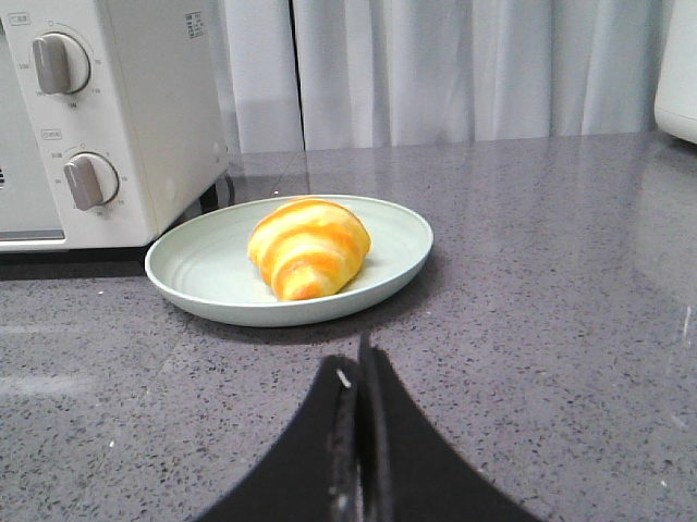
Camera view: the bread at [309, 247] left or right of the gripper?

Easy: left.

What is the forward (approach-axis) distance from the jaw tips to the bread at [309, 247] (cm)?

Still 21.2 cm.

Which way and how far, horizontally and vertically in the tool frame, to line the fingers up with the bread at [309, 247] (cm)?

Shift 2.6 cm left and 4.5 cm down.

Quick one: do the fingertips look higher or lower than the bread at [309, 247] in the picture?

In the picture, the fingertips appear lower than the bread at [309, 247].

